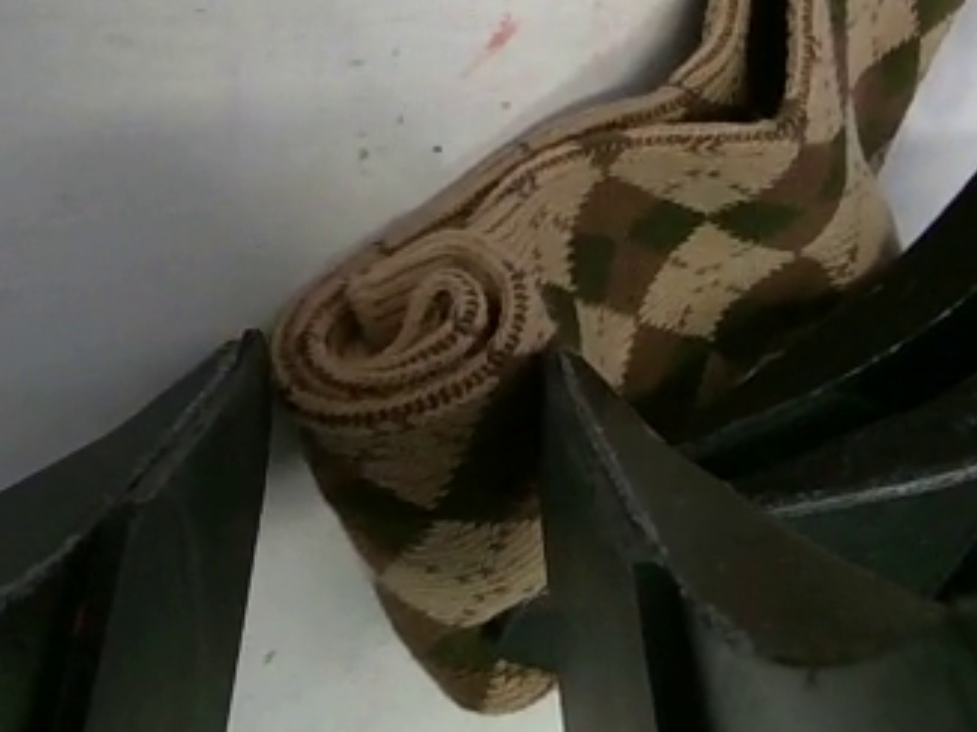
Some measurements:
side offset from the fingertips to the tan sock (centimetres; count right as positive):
+3.8
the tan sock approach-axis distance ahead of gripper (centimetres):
3.9
